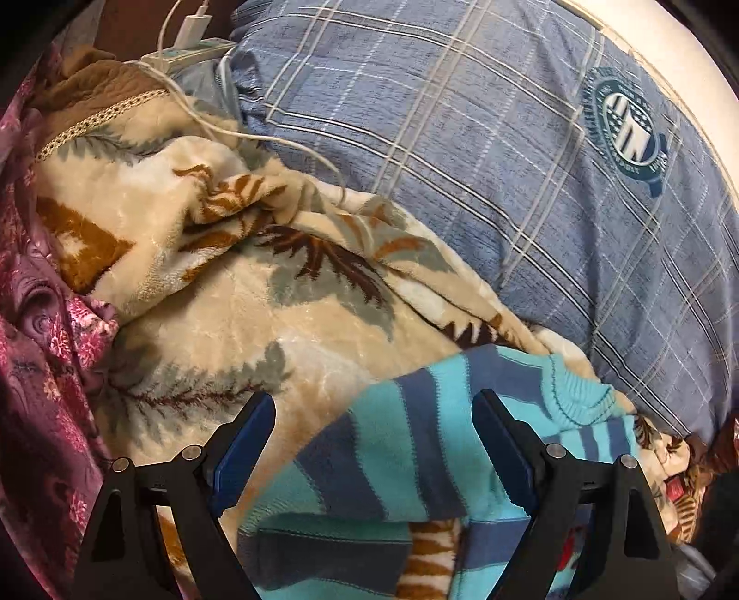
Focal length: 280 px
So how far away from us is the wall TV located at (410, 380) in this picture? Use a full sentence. No wall TV in view, so I can't say.
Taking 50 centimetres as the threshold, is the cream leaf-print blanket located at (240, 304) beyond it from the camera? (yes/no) No.
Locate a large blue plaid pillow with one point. (508, 153)
